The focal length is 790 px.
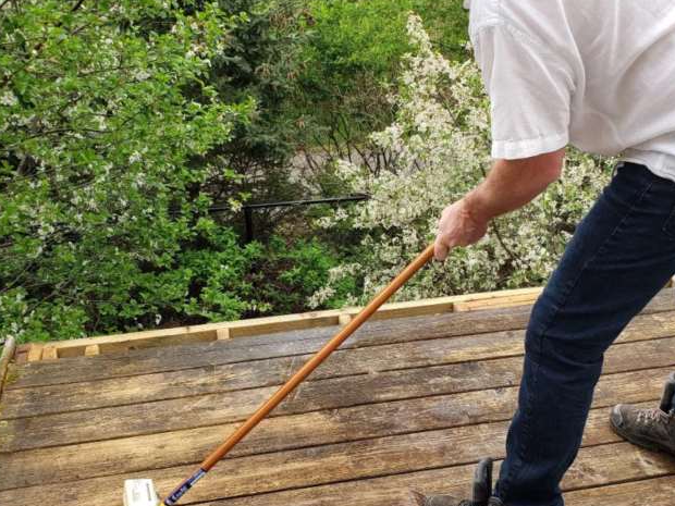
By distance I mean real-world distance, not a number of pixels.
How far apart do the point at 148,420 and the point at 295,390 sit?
0.51 metres

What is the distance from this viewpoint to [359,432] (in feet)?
8.49

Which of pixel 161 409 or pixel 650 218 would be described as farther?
pixel 161 409

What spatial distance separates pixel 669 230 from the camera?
1.73 meters

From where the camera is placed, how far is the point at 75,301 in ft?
14.6

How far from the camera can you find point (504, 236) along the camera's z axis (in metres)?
5.27

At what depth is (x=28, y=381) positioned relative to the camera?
114 inches

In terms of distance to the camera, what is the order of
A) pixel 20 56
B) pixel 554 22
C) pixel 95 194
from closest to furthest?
pixel 554 22, pixel 20 56, pixel 95 194

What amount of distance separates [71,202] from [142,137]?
594mm

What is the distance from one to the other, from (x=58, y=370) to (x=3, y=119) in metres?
1.04

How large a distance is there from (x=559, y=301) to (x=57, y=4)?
2.66 metres

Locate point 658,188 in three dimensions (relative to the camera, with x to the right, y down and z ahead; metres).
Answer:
(0.69, -0.14, 1.69)

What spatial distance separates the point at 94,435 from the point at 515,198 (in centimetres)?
164

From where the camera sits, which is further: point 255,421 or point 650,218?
point 255,421

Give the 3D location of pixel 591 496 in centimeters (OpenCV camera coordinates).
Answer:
(75, 72, 231)

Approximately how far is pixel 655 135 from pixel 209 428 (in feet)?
5.54

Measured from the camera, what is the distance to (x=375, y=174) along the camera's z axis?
6.84 metres

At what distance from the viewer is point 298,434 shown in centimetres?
258

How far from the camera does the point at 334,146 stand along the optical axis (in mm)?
8525

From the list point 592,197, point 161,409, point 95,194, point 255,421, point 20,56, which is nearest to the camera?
point 255,421

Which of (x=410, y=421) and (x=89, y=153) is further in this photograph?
(x=89, y=153)

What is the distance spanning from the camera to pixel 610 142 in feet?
5.72

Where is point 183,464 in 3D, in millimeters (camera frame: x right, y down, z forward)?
(-481, 660, 2471)
